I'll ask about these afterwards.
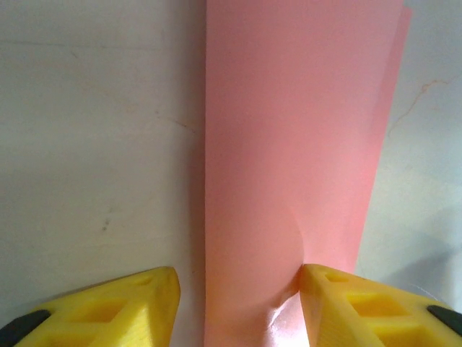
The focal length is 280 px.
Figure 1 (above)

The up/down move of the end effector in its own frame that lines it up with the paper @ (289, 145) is 37 mm up.
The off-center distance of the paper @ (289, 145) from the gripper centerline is 19 mm right.
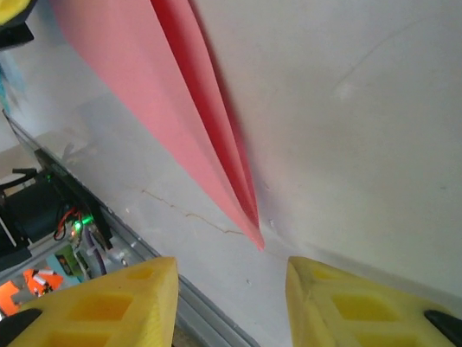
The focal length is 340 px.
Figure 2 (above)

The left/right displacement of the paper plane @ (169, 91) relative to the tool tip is 22 mm left.
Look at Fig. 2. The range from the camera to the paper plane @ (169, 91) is 117 mm.
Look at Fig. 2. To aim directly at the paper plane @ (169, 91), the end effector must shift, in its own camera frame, up.
